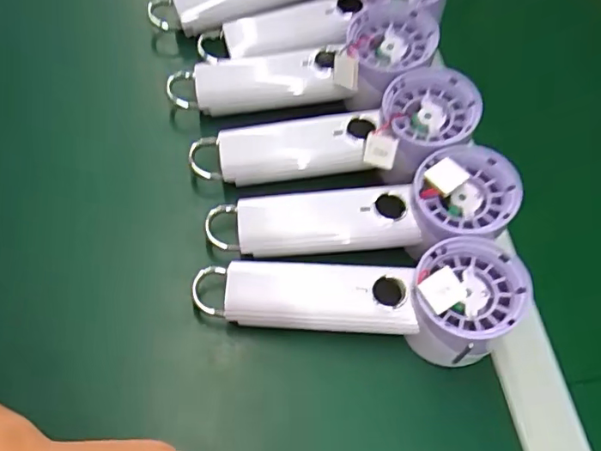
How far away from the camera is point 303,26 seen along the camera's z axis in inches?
17.13

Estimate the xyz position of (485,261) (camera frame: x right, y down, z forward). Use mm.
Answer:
(109, 23, 333)

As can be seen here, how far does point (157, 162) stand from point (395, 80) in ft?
2.190

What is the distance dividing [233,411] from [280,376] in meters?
0.038

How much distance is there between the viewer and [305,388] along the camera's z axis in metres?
0.329

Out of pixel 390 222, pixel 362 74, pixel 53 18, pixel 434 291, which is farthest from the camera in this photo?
pixel 53 18

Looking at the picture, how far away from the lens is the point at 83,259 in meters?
1.142

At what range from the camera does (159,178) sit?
39.10 inches

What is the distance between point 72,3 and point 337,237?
109.3 centimetres

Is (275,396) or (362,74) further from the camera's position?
(362,74)

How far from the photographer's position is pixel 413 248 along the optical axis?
36.3 cm

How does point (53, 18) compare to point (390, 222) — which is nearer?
point (390, 222)

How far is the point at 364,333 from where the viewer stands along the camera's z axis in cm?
33.8

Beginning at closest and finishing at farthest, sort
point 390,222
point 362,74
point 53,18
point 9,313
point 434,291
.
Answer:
point 434,291
point 390,222
point 362,74
point 9,313
point 53,18

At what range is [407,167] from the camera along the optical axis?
1.210ft

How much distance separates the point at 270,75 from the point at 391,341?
21.5 centimetres

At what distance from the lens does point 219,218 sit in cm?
37.4

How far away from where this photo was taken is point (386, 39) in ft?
1.336

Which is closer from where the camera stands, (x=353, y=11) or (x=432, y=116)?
(x=432, y=116)

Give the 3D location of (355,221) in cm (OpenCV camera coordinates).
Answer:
(3.5, -0.1, 35.8)

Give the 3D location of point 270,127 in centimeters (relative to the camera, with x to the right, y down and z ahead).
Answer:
(-2.3, -6.8, 39.2)

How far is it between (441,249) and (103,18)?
1021 millimetres

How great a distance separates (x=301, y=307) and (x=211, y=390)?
0.264ft
